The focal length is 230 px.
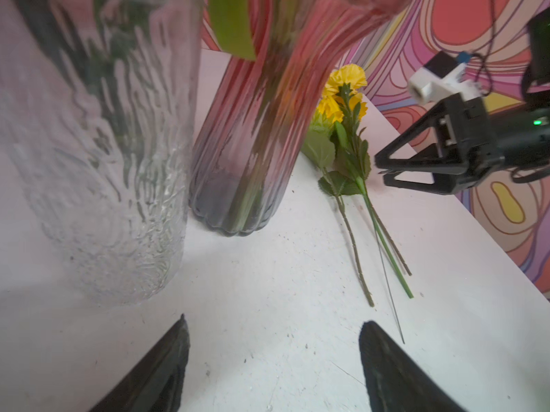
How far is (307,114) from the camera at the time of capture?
0.513 ft

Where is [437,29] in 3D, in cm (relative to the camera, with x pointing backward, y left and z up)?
(-55.5, -39.3, 40.1)

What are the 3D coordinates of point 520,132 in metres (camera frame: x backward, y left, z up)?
(-0.222, -0.235, 0.067)

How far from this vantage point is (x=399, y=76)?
642 mm

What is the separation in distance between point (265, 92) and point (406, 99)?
65.3 centimetres

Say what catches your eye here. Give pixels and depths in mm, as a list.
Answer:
- vase [245, 150]: 169 mm

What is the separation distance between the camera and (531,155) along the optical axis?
0.738 ft

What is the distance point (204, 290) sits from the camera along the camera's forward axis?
8.13 inches

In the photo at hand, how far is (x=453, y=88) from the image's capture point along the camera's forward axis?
0.877 ft

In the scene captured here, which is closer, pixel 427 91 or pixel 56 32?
pixel 56 32

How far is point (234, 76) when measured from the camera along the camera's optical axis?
152 mm

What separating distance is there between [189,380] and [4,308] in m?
0.131

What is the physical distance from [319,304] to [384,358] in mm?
179

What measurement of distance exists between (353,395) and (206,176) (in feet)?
0.735

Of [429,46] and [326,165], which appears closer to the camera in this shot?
[326,165]

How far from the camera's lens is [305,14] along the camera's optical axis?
0.362ft

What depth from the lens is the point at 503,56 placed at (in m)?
0.477

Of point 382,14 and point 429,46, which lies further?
point 429,46
